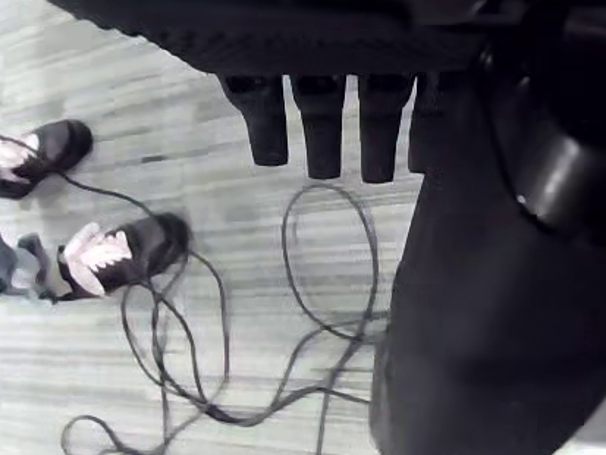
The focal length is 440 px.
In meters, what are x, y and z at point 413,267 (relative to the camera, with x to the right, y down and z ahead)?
(0.017, 0.006, 0.067)

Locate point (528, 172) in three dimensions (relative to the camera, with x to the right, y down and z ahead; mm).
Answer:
(24, -6, 44)

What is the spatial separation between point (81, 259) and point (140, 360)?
0.211 m

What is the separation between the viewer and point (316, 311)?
2.261ft

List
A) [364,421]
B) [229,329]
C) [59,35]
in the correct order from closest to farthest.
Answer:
1. [364,421]
2. [229,329]
3. [59,35]

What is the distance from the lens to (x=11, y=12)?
1143 mm

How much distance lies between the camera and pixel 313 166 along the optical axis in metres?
0.169

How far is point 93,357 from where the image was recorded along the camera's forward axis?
911 mm

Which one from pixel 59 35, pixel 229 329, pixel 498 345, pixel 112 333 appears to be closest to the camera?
pixel 498 345

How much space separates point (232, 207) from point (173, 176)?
5.68 inches

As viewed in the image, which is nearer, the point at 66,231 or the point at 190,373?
the point at 190,373

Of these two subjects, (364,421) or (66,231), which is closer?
(364,421)

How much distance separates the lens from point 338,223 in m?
0.687

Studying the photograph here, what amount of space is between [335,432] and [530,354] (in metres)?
0.668

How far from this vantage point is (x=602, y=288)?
0.153ft

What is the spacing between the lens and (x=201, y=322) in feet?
2.603

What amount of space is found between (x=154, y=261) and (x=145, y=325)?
0.433ft

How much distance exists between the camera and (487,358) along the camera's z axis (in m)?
0.061

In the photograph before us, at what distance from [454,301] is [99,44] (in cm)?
108.7

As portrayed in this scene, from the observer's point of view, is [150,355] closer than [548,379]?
No

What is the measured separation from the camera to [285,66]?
0.265ft

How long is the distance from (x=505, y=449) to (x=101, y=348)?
3.072 ft

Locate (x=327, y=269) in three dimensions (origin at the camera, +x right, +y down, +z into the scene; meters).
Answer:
(0.041, 0.064, 0.686)
